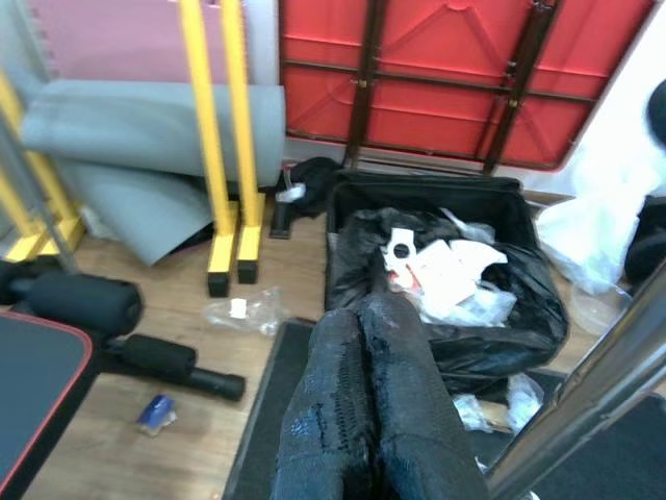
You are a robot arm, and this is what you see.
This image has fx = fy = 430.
the depth at point [272, 371]?
(A) 539mm (B) 1493mm (C) 324mm (D) 897mm
=> D
Which sits in front relative to the camera, point [311, 97] or point [111, 430]?
(A) point [111, 430] (B) point [311, 97]
=> A
Depth reading at point [251, 136]?
(A) 1677mm (B) 535mm (C) 947mm
=> C
